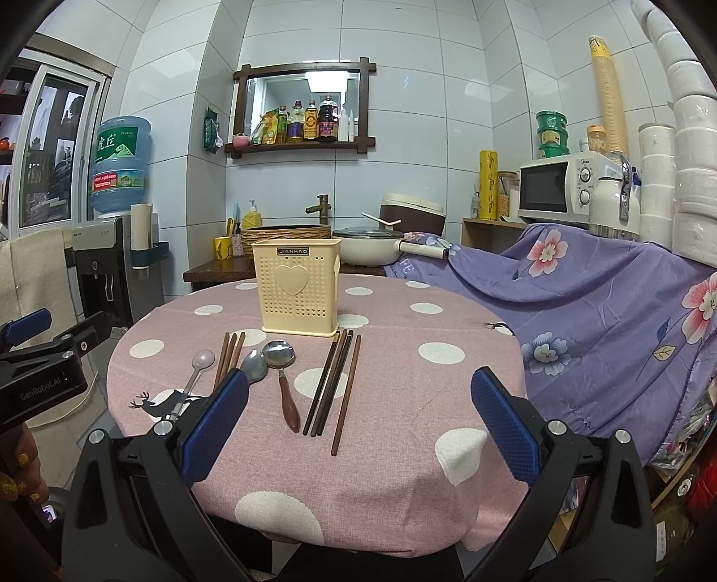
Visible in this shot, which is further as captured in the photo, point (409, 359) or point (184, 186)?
point (184, 186)

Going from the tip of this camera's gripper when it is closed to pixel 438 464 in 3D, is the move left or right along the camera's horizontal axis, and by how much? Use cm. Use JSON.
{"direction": "right", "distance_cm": 6.9}

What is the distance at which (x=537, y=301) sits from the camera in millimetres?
643

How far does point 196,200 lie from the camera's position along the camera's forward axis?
101.4cm

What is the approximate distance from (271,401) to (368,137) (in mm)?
1310

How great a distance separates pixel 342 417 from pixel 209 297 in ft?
1.819

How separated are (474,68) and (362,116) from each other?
82.3 cm

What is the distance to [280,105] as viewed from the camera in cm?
121.7

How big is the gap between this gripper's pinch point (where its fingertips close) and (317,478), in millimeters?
136

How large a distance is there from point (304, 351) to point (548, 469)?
0.383 m

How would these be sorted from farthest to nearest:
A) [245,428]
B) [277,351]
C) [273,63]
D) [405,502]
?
1. [273,63]
2. [277,351]
3. [245,428]
4. [405,502]

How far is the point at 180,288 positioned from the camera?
101.8 centimetres

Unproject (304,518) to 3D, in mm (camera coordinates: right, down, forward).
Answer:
(-39, 167, 146)

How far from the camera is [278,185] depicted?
1.318 meters

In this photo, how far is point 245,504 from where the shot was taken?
0.491 feet

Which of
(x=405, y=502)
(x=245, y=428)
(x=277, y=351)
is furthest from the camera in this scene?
(x=277, y=351)

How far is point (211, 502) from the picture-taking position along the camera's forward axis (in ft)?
0.470

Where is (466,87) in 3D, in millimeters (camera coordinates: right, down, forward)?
(634, -1173, 1201)

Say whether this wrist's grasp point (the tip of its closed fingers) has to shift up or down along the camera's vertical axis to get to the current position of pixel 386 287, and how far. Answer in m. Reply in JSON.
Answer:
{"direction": "up", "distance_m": 0.039}

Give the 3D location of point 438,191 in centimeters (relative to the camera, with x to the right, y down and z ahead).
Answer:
(42.8, -52.0, 137.3)

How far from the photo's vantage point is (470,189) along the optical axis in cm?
137.3

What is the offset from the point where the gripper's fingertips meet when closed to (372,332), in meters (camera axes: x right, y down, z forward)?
(0.024, 0.040, 0.347)

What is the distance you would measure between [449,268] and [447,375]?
63.5 centimetres

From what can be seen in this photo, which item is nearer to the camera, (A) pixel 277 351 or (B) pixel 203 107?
(A) pixel 277 351

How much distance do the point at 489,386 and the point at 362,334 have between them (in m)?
0.379

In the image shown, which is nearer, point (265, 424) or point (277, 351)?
point (265, 424)

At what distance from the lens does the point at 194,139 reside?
0.898 metres
